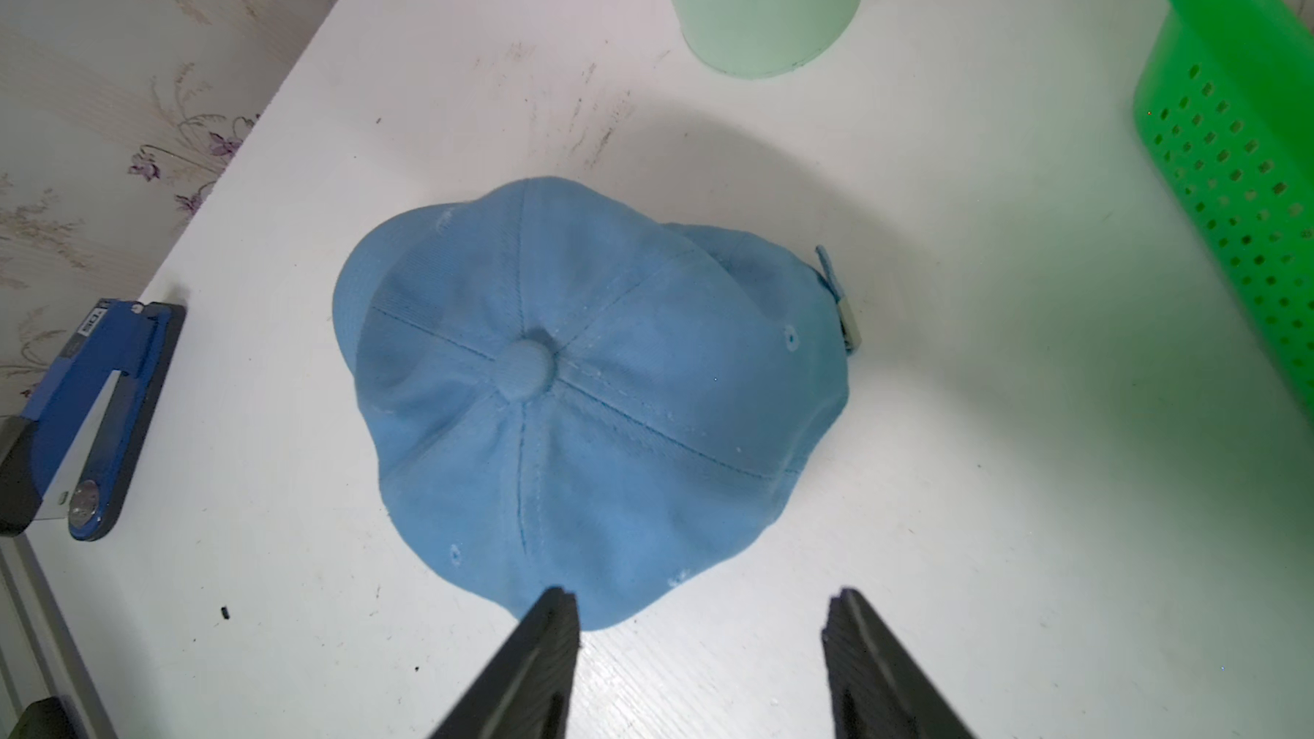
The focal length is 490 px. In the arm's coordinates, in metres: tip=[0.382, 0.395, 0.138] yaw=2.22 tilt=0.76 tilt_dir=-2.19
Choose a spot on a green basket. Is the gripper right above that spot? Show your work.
Green basket: at (1225, 122)
Spot straight below the gripper: (775, 534)
Gap right in the image ≈ 0.155 m
Gap up in the image ≈ 0.127 m
Image right, in the arm's axes = (cos(yaw), sin(yaw)) = (cos(2.22), sin(2.22)) = (-0.605, 0.797)
Image up, in the arm's axes = (-sin(yaw), cos(yaw)) = (-0.797, -0.605)
Move = gap right × image right + gap up × image up = 0.155 × (-0.605, 0.797) + 0.127 × (-0.797, -0.605) = (-0.195, 0.047) m
Target = tip + move = (0.382, 0.395) + (-0.195, 0.047) = (0.187, 0.442) m
Length of the move = √((-0.195)² + 0.047²) = 0.201 m
Lined up (within 0.02 m)? 0.201 ≥ 0.02, so no
